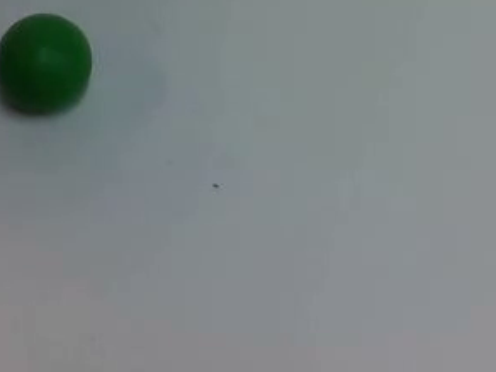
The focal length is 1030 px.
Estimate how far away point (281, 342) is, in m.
0.408
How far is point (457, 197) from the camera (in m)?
0.454
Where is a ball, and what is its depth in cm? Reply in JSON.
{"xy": [43, 63], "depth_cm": 45.3}
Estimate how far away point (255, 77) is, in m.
0.496
